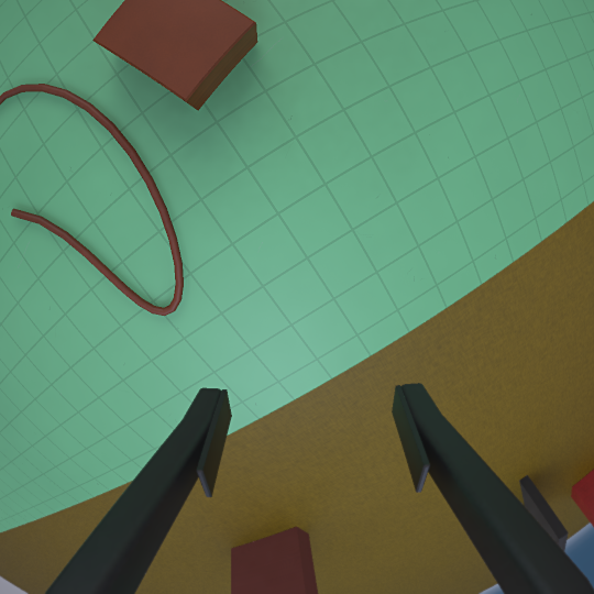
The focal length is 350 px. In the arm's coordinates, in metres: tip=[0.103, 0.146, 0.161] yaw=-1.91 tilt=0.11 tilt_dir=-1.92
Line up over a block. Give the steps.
Block: at (180, 43)
Going straight down, the gripper lands at: (290, 292)
Error right in the image ≈ -0.054 m
Error up in the image ≈ 0.149 m
Image right, in the arm's axes = (cos(yaw), sin(yaw)) = (cos(-1.91), sin(-1.91)) = (-0.333, -0.943)
Image up, in the arm's axes = (-sin(yaw), cos(yaw)) = (0.943, -0.333)
Move = error right × image right + error up × image up = -0.054 × (-0.333, -0.943) + 0.149 × (0.943, -0.333) = (0.158, 0.001) m
Target = tip + move = (0.103, 0.146) + (0.158, 0.001) = (0.261, 0.147) m
Length of the move = √(0.158² + 0.001²) = 0.158 m
Lined up before the move (within 0.02 m)? 0.158 ≥ 0.02, so no
